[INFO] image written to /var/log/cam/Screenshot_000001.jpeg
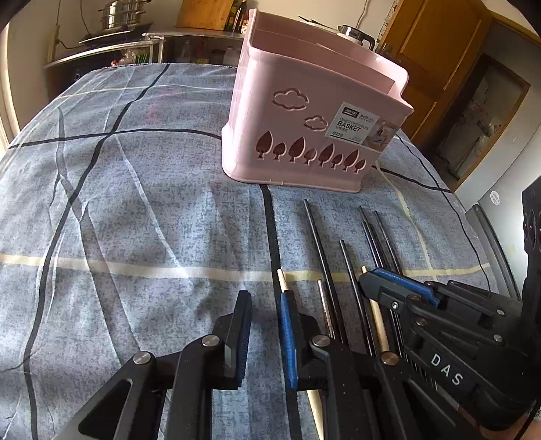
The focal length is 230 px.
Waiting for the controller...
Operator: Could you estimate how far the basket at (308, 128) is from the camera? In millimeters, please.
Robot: 164 millimeters.
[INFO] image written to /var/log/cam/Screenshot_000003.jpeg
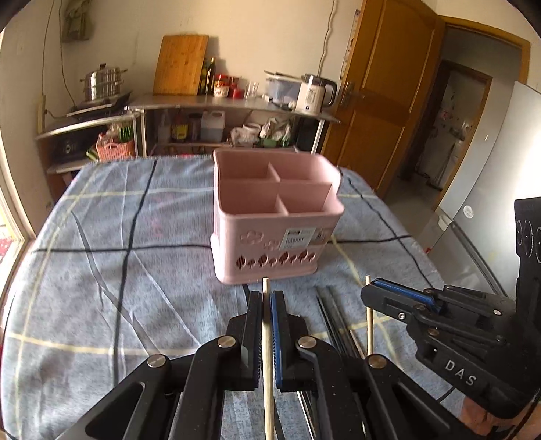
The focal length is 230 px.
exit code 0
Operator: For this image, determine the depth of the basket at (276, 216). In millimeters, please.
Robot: 230 millimeters.
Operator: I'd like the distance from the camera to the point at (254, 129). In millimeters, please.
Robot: 1489 millimeters.
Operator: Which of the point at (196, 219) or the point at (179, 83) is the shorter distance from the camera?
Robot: The point at (196, 219).
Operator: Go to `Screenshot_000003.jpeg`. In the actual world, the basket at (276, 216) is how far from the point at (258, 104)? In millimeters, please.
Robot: 1195 millimeters.
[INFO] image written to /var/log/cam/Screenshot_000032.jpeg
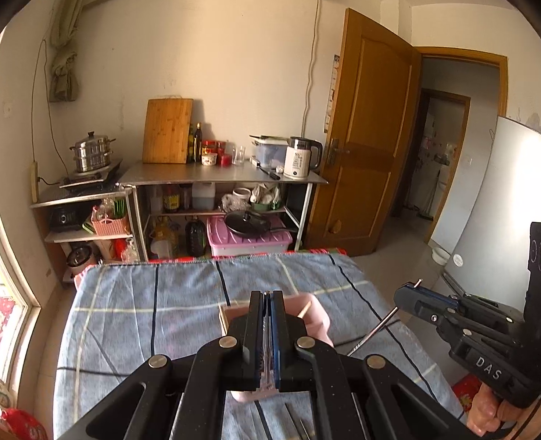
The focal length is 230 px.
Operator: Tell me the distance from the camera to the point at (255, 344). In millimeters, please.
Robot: 76 millimeters.
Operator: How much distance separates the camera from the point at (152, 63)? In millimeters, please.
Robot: 1079 millimeters.
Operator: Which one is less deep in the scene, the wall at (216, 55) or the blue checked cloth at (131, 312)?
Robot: The blue checked cloth.
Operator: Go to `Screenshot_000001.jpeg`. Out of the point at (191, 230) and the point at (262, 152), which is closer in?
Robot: The point at (191, 230).
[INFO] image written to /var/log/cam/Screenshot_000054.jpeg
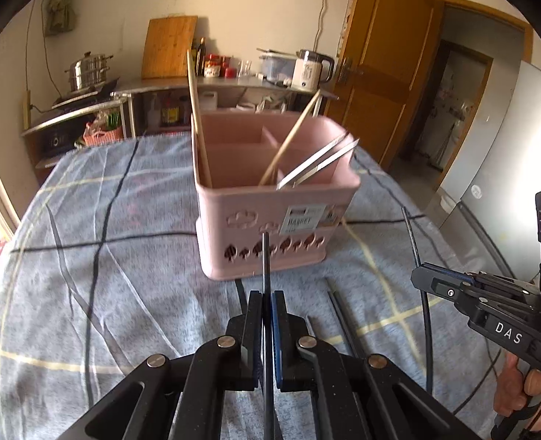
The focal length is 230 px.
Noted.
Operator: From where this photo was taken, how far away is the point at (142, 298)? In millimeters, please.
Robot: 186 millimeters.
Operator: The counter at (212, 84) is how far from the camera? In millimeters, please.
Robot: 957 millimeters.
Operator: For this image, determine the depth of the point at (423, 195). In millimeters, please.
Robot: 2110 millimeters.
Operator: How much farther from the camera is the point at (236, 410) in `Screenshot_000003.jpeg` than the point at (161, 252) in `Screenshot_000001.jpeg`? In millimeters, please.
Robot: 30 millimeters.
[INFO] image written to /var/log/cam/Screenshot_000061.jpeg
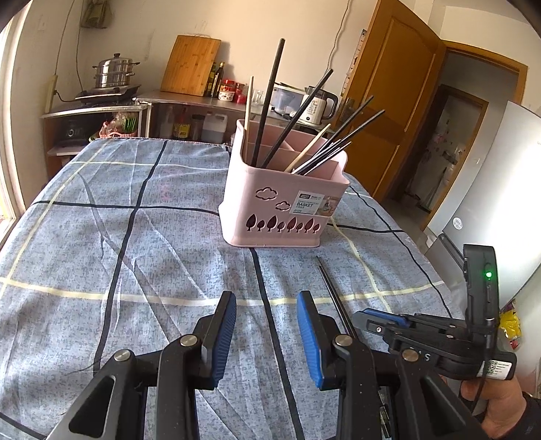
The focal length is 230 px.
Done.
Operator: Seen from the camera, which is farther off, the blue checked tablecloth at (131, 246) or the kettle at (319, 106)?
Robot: The kettle.
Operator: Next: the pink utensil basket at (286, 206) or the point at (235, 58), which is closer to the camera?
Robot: The pink utensil basket at (286, 206).
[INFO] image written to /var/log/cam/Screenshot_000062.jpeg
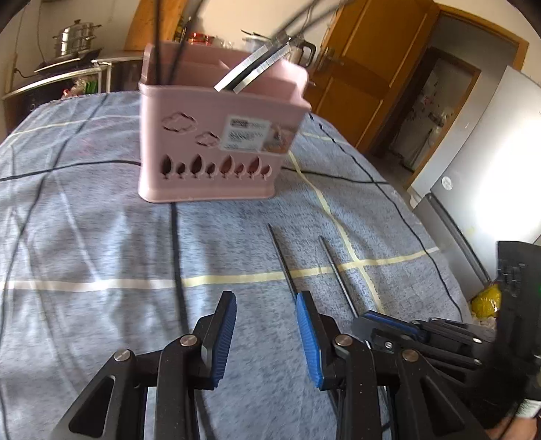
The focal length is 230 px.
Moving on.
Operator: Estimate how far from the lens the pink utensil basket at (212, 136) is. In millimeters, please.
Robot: 175 millimeters.
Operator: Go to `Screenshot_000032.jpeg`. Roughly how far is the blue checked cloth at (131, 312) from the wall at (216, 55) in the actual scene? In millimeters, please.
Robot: 1540 millimeters.
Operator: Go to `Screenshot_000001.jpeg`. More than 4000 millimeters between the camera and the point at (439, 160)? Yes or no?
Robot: No.
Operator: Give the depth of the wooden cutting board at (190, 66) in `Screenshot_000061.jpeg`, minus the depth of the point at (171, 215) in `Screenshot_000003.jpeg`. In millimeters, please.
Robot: 839 millimeters.
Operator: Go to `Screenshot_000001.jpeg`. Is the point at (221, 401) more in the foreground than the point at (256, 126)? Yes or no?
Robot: Yes.
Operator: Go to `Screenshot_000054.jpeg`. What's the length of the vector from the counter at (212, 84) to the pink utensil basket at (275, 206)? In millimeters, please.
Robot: 1064 millimeters.
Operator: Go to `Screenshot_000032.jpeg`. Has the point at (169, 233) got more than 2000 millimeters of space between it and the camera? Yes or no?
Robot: No.
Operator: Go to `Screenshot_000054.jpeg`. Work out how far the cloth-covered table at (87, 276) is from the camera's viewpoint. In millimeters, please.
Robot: 185 millimeters.
